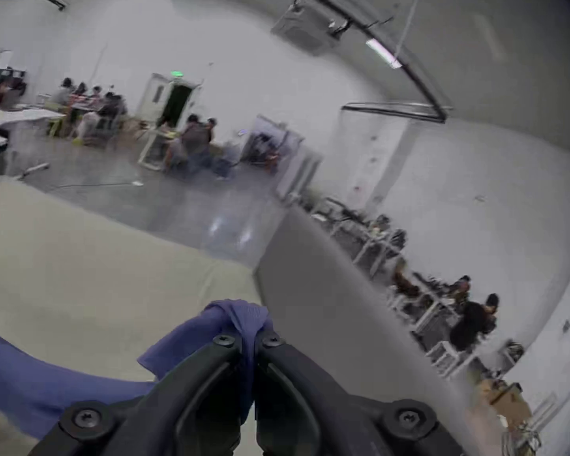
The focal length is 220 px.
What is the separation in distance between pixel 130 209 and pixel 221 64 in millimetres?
5339

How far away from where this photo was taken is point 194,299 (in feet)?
3.251

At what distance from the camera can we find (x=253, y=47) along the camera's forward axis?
5.219 metres

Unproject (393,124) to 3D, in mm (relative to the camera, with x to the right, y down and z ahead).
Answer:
(3803, -3444, 6687)

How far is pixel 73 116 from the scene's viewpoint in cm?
264.3

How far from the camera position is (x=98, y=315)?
0.590m

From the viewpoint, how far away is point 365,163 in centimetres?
730.9

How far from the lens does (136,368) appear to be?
525mm

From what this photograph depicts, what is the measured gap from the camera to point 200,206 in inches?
143.50

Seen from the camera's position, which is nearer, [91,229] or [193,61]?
[91,229]

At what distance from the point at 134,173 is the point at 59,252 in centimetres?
337.4

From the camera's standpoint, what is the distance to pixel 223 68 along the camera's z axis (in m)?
5.258

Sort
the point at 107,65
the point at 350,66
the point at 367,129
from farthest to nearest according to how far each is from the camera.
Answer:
the point at 367,129, the point at 350,66, the point at 107,65

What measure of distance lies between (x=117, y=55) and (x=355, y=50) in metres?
6.746

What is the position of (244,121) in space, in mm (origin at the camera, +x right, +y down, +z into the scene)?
(-1109, -3205, 6155)

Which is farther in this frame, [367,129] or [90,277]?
[367,129]

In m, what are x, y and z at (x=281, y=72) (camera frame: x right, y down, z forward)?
(0.074, -4.719, 5.818)

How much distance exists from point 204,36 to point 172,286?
701.9cm

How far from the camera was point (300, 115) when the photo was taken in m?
6.607

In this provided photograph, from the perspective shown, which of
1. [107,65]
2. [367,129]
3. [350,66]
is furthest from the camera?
[367,129]

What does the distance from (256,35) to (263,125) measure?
292.1 centimetres

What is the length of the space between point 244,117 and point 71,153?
15.660ft
